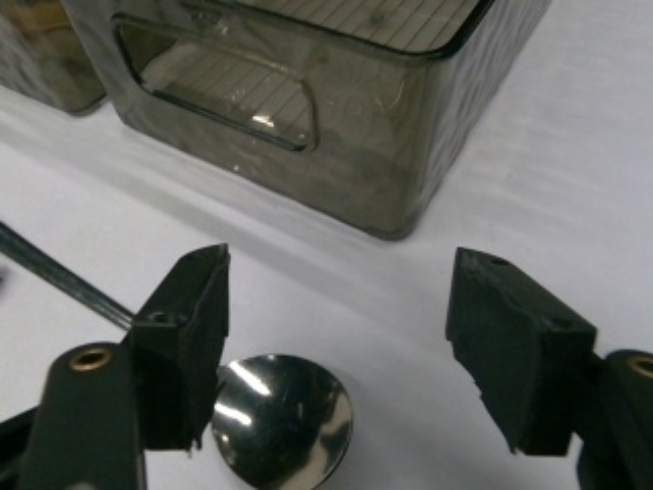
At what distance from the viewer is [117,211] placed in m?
0.179

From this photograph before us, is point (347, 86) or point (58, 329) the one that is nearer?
point (347, 86)

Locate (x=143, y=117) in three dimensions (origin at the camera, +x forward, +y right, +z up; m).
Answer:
(0.190, -0.081, 0.056)

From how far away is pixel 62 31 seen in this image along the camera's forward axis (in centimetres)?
18.8

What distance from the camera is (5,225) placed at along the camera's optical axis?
17.8 cm

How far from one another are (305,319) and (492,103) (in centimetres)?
13.1

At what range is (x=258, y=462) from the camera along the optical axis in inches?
4.49

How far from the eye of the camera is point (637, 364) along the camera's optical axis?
6.7cm

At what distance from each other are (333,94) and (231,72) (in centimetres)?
11.3

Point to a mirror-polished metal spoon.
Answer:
(280,419)

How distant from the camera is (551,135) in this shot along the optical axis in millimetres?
189

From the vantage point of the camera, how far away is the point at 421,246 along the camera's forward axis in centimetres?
16.2

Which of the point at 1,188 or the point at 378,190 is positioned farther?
the point at 1,188

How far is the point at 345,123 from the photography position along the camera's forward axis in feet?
0.420

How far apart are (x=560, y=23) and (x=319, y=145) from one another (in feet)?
0.555

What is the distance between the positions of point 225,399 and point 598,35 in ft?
0.782

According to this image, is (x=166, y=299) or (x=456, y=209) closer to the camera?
(x=166, y=299)

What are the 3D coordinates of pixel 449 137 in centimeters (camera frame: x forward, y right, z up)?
(14.8, 4.0, 3.5)
